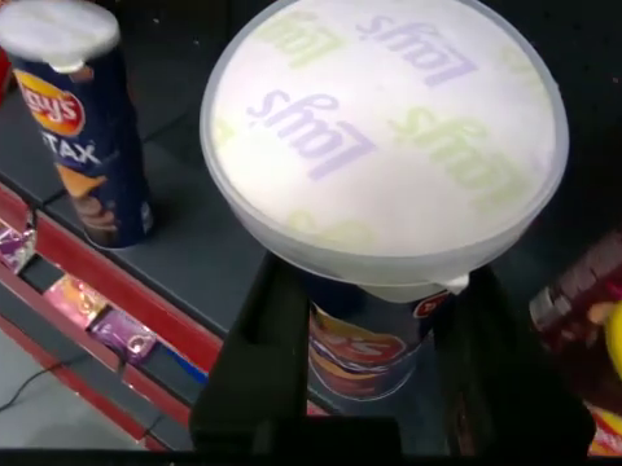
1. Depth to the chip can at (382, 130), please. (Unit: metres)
~0.072 meters
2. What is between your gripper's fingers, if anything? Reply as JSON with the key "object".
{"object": "Lay's chip canister"}
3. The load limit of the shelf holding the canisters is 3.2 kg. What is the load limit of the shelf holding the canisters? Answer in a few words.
3.2 kg
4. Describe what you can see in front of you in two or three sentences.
A Lay's chip canister with a translucent plastic lid stands between dark gripper fingers on a dark shelf, and another dark blue Lay's Stax canister stands to the left. Red shelf edges run diagonally at the lower left, with small colorful packets visible beyond. Part of a dark reddish item and something yellow show at the right edge.
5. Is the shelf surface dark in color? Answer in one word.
Yes
